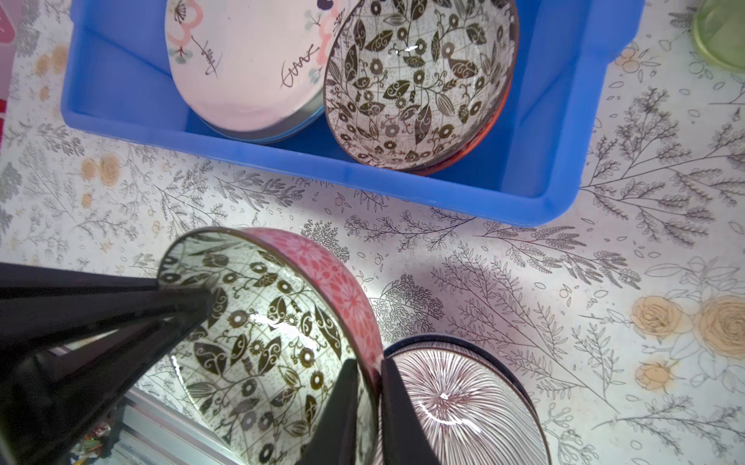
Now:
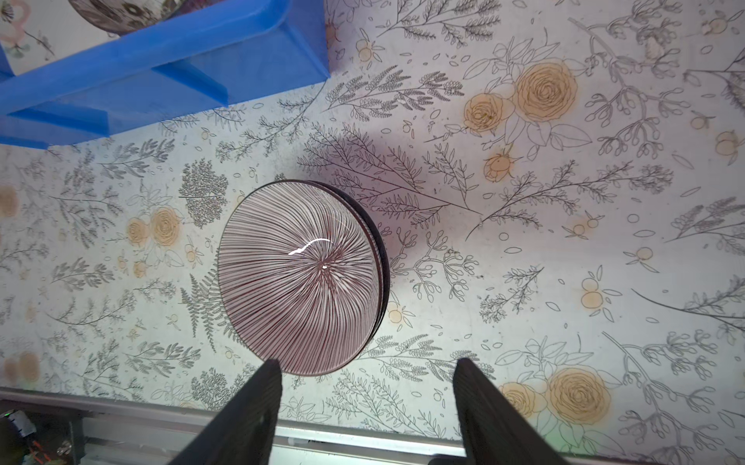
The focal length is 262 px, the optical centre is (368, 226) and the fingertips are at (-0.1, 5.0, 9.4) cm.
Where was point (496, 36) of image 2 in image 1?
[698, 248]
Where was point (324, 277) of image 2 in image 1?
[438, 412]
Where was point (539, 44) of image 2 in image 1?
[742, 278]
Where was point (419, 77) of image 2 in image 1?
[595, 250]
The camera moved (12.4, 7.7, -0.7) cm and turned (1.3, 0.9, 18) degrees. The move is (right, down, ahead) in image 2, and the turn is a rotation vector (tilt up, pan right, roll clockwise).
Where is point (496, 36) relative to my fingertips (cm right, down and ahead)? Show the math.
Same point in image 1: (698, 248)
Lens distortion: small
Corrected for the turn = (698, 248) rotated by (-1.3, -0.9, -18) degrees = (679, 153)
Shift in x = 679 - 496 = 183 px
Pixels from centre = 679 - 368 = 311 px
Depth = (focal length · move right - pixels from centre · move ahead) / shift = (262 · 12.4 - 311 · (-0.7)) / 183 = (3248.8 - (-217.7)) / 183 = 3466.5 / 183 = 18.9 cm
Right of the camera ≈ 9.4 cm
Down from the camera ≈ -12.9 cm
From the fingertips = (right, down, depth) - fingertips = (9.4, -12.9, 18.9) - (-0.1, 5.0, 9.4) = (9.5, -17.9, 9.5) cm
Between the fingers? no
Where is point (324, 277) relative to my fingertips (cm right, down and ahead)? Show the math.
Same point in image 1: (438, 412)
Lens distortion: small
Corrected for the turn = (438, 412) rotated by (-1.3, -0.9, -18) degrees = (490, 389)
Shift in x = 490 - 324 = 166 px
Pixels from centre = 490 - 368 = 122 px
Depth = (focal length · move right - pixels from centre · move ahead) / shift = (262 · 12.4 - 122 · (-0.7)) / 166 = (3248.8 - (-85.4)) / 166 = 3334.2 / 166 = 20.1 cm
Right of the camera ≈ -3.4 cm
Down from the camera ≈ 3.7 cm
From the fingertips = (right, down, depth) - fingertips = (-3.4, 3.7, 20.1) - (-0.1, 5.0, 9.4) = (-3.3, -1.3, 10.7) cm
Between the fingers? no
